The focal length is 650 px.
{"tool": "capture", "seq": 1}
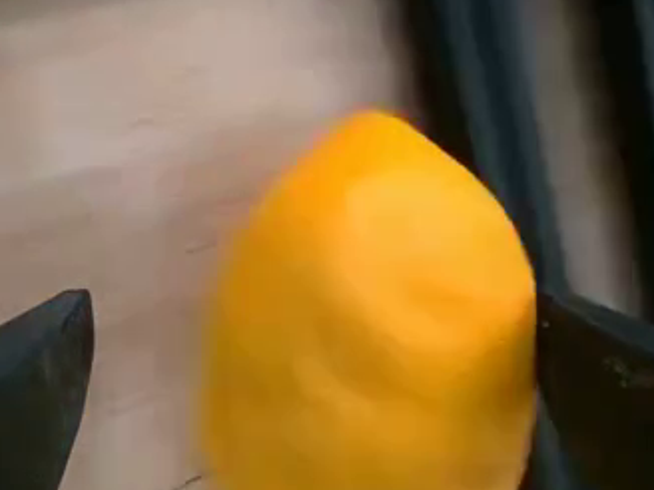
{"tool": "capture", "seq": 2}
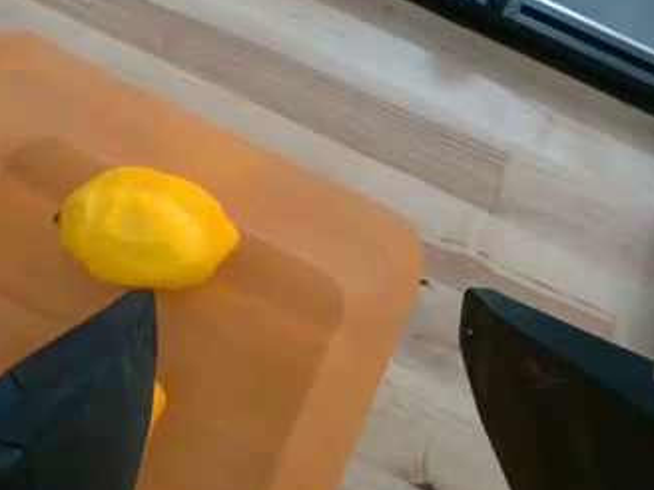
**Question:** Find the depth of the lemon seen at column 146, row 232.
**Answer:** 24.1 centimeters

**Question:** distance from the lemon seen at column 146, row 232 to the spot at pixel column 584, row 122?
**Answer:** 24.4 centimeters

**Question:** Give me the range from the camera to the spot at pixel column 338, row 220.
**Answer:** 31.0 centimeters

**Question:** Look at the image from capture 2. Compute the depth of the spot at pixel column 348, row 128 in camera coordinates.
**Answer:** 32.4 centimeters

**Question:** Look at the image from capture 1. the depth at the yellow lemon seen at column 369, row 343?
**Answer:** 9.5 centimeters

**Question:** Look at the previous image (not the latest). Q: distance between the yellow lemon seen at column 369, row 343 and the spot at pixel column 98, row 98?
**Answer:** 6.8 centimeters

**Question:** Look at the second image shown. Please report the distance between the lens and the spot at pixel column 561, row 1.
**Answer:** 151.1 centimeters

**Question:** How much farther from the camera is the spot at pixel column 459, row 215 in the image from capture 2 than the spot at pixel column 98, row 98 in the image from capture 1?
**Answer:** 20.8 centimeters

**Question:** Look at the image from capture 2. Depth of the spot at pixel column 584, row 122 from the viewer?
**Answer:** 35.8 centimeters

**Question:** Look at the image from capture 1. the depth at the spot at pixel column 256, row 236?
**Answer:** 10.5 centimeters

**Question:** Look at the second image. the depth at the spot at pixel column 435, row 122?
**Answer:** 33.7 centimeters

